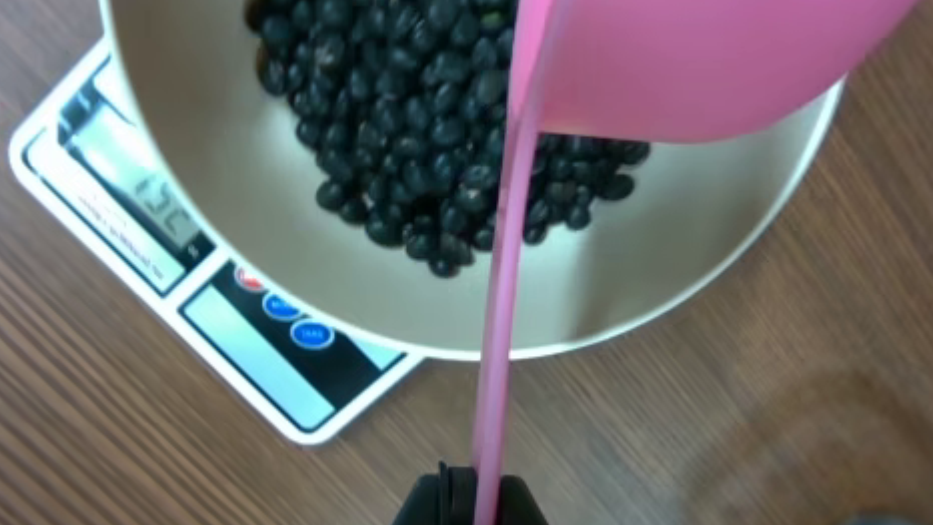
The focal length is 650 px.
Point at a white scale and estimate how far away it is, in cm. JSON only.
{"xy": [309, 373], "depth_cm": 23.9}
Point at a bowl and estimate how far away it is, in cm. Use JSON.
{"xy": [611, 273], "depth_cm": 17.9}
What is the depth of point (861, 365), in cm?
27.9
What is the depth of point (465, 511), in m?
0.080
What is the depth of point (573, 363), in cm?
26.7
